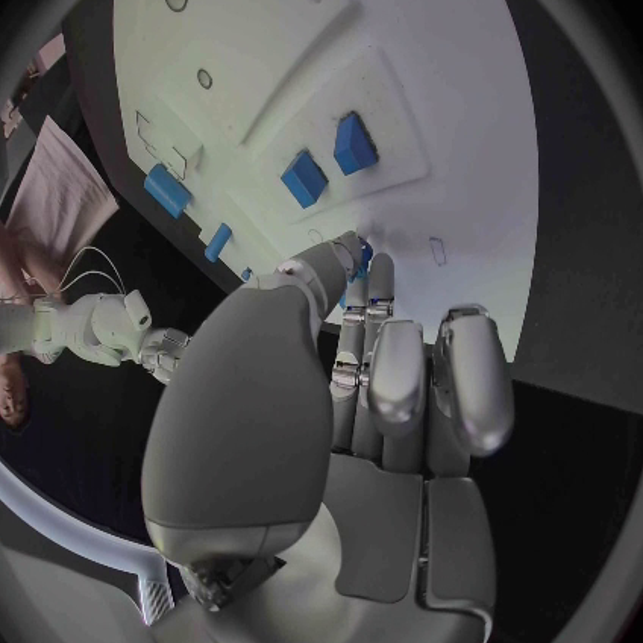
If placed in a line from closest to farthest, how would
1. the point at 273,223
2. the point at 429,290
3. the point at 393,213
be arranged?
the point at 393,213, the point at 429,290, the point at 273,223

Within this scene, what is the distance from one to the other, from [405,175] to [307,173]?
0.053 metres

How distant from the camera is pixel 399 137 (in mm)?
77

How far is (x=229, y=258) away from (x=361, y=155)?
26.8 cm

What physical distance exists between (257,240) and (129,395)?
0.831 m

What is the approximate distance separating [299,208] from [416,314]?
12.9 centimetres

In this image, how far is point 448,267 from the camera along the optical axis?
0.124 m

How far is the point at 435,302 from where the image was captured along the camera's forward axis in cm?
15.6

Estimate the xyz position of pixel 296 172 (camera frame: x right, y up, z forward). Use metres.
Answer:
(-0.013, 0.065, 0.101)

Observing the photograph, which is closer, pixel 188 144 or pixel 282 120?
pixel 282 120

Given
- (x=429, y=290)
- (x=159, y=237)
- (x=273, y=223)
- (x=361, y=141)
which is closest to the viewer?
(x=361, y=141)

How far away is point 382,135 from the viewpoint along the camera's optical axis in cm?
7.9

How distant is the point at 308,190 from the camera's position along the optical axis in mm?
107

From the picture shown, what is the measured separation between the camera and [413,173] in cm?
8.7

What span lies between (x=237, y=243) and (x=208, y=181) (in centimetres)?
7.3

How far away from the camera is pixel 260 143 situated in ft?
0.387

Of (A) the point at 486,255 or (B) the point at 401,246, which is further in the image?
(B) the point at 401,246

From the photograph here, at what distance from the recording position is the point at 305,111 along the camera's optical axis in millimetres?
86

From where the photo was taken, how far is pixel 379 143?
83mm

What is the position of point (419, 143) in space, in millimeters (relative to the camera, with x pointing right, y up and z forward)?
(46, 66, 76)

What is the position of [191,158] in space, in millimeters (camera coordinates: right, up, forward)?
(-112, 117, 138)

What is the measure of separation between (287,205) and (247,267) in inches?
6.12
